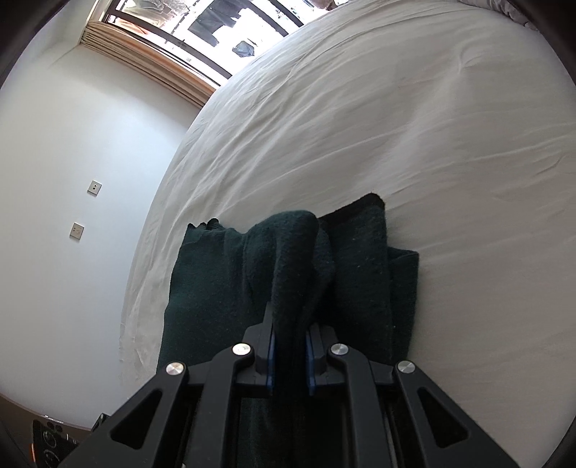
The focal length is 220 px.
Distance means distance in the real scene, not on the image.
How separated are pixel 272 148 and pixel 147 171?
1586 millimetres

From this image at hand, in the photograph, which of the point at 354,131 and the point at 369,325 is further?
the point at 354,131

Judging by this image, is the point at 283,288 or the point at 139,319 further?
the point at 139,319

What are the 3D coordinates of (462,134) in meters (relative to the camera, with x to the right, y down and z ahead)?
(0.138, -0.093, 0.118)

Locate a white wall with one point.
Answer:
[72,180]

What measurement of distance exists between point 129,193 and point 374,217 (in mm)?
1676

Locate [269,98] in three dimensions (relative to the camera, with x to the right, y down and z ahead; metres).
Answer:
(-0.042, -0.330, 0.400)

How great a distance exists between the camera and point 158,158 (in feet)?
4.80

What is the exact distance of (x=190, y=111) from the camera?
5.781 ft

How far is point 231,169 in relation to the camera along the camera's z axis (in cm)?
36.3

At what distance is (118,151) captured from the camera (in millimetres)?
1192

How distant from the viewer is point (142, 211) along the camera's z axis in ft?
4.32

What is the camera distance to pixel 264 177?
0.28 meters

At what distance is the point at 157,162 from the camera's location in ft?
4.78

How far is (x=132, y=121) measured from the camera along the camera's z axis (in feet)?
4.19

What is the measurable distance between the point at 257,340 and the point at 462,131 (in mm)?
205

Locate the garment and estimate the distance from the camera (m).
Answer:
(295, 252), 0.108 m

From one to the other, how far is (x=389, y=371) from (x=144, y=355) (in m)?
0.50

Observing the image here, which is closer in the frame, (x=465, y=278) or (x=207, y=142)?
(x=465, y=278)
